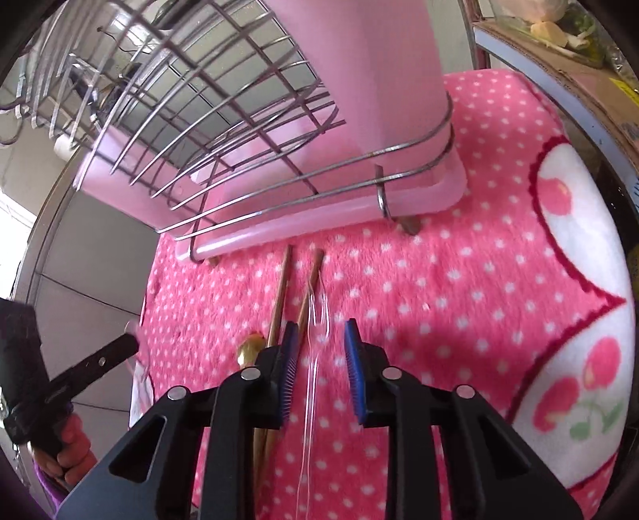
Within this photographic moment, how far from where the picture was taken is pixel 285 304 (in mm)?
176

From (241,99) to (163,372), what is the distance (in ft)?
3.033

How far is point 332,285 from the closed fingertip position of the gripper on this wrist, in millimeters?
42

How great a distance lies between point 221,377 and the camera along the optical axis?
0.179 m

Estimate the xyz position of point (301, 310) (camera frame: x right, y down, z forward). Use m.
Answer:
(-0.013, 0.031, 0.166)

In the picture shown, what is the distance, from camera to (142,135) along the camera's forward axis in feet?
2.564

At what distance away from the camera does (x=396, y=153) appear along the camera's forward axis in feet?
0.363

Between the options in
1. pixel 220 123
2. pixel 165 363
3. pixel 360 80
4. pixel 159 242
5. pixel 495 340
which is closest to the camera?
pixel 360 80

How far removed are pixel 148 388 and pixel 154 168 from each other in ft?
0.839

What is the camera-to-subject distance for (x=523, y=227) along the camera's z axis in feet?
0.369

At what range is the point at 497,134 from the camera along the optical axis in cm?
13.5

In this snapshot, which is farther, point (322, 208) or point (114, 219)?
point (114, 219)

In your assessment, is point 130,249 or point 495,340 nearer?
point 495,340

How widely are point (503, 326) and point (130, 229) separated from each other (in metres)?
1.063

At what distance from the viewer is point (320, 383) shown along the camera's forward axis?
0.141 metres

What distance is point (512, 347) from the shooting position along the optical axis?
0.095 meters

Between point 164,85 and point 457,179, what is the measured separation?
1.044 meters

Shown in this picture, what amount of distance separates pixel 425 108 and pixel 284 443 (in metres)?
0.208

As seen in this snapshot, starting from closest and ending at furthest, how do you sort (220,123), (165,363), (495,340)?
1. (495,340)
2. (165,363)
3. (220,123)

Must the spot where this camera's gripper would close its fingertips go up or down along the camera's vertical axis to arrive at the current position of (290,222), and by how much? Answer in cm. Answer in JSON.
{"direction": "up", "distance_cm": 6.4}

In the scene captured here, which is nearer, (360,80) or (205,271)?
(360,80)

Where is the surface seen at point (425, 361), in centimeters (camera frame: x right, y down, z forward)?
(5.7, 5.2, 11.7)

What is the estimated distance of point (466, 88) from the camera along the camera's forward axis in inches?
6.15

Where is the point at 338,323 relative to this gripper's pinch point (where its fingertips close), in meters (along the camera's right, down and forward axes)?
(0.010, 0.000, 0.022)

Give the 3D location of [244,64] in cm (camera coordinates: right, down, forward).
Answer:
(-26.5, -69.2, 61.2)

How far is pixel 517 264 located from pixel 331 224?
11.7cm

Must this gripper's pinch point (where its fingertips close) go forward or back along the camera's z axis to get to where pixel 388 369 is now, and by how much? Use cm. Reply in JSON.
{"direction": "back", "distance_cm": 4.7}
